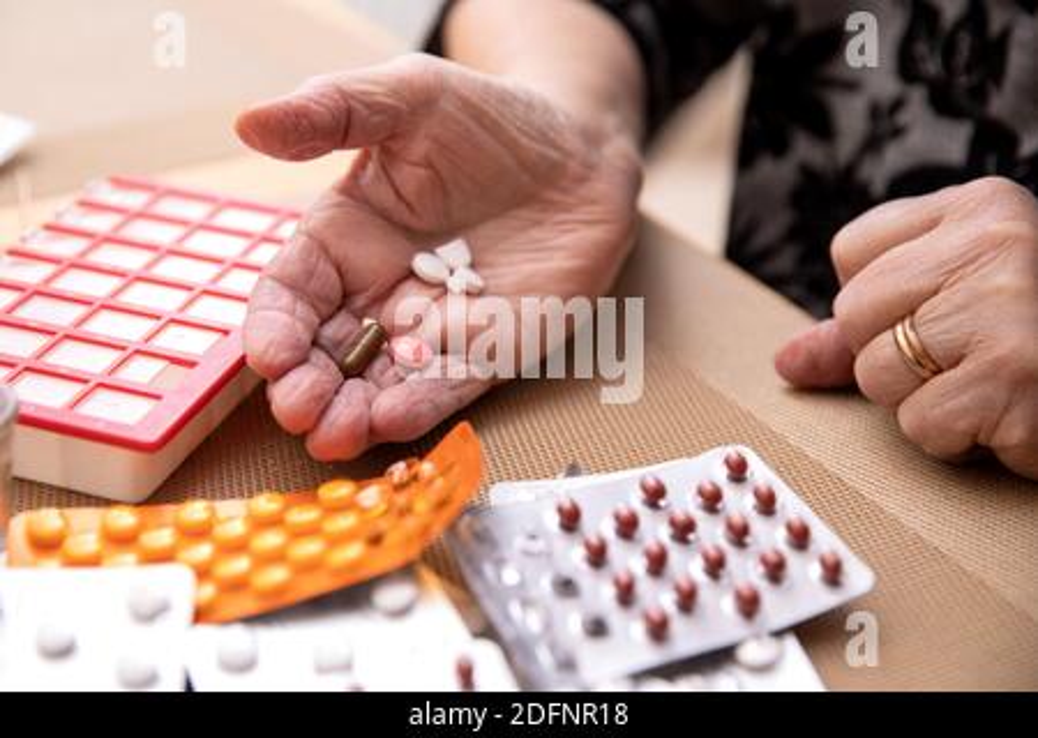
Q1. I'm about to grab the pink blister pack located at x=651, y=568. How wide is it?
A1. Best guess: 4.8 cm.

